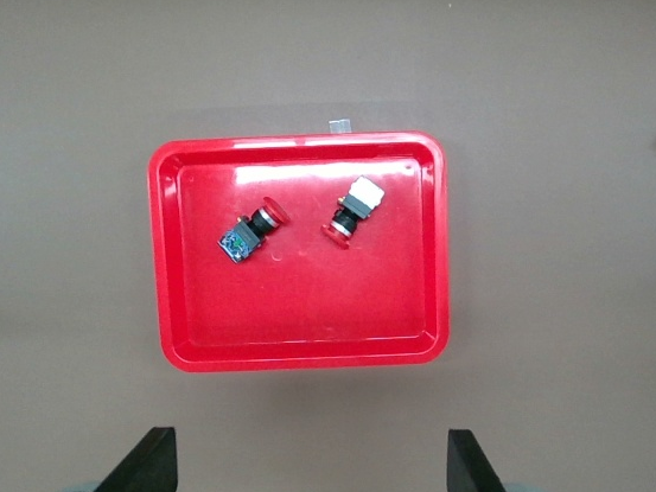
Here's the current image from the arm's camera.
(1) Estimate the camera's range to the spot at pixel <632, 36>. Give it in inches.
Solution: That's 20.5 inches.
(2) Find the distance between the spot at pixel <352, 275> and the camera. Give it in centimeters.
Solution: It's roughly 54.6 centimeters from the lens.
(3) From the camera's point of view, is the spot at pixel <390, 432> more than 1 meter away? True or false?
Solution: false
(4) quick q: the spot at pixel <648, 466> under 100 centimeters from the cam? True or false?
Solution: true
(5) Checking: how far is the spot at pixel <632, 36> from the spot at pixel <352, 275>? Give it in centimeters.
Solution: roughly 42.3 centimeters
